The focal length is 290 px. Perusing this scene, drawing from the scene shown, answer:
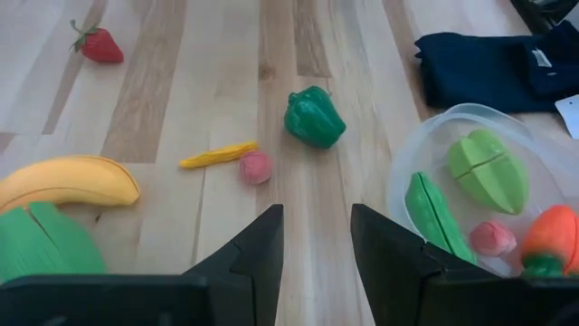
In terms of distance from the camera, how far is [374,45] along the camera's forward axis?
1.217 ft

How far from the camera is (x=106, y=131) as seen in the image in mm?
261

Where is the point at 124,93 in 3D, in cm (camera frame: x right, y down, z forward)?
(-16.2, -6.9, 28.4)

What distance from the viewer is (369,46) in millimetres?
369

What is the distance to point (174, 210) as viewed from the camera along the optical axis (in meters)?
0.235

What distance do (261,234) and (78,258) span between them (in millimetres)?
163

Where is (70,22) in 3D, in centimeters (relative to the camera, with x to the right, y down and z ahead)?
(-24.3, -15.6, 32.0)

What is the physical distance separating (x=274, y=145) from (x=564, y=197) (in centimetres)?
30.1

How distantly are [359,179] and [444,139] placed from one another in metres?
0.108

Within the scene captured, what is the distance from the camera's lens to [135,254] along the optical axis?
0.215 meters

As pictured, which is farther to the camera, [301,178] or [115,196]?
[301,178]

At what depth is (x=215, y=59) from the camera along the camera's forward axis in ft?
1.057

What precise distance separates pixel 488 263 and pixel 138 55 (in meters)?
0.388

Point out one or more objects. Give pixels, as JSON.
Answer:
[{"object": "clear round tupperware", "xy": [479, 196]}]

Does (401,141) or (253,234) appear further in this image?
(401,141)

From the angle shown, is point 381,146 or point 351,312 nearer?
point 351,312

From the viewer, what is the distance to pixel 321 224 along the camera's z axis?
0.247m

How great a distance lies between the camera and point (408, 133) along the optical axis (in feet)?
1.011
